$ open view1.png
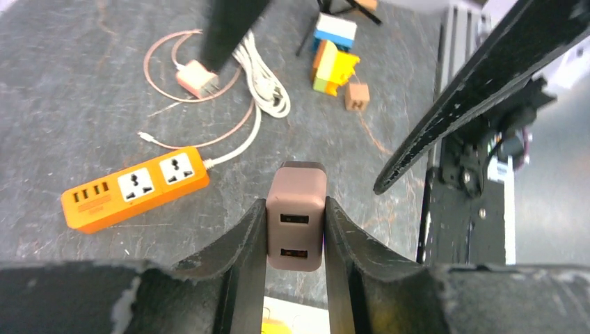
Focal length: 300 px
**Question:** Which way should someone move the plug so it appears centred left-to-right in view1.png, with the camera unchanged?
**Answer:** Right

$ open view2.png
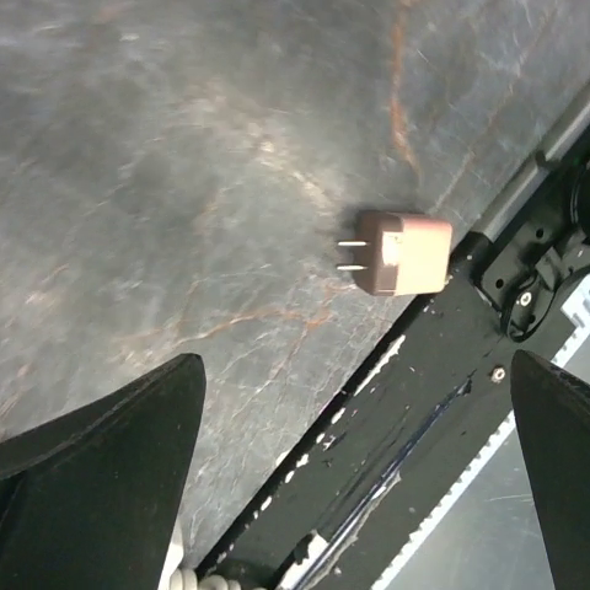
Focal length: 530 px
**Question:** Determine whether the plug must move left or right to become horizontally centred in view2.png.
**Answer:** Left

